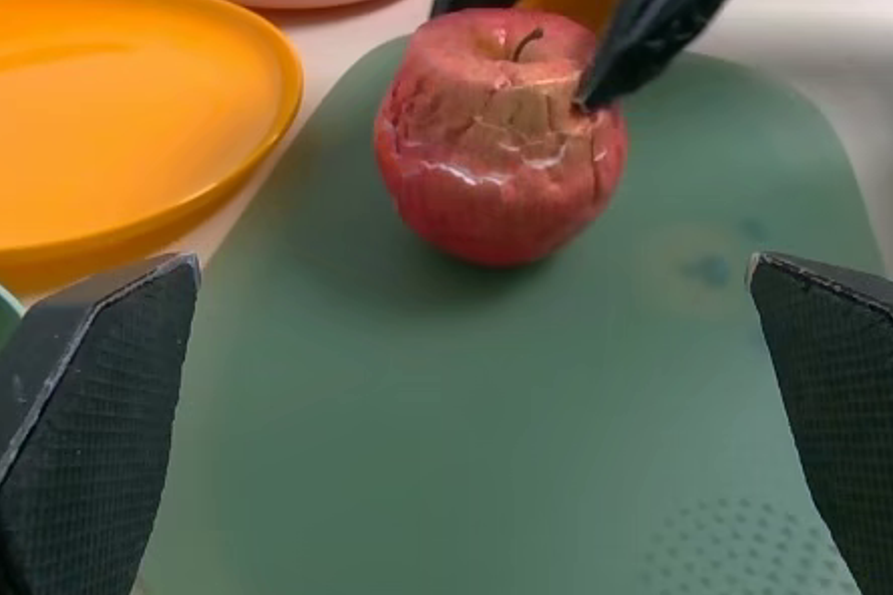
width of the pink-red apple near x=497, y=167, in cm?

5.8

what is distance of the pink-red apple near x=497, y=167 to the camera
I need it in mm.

215

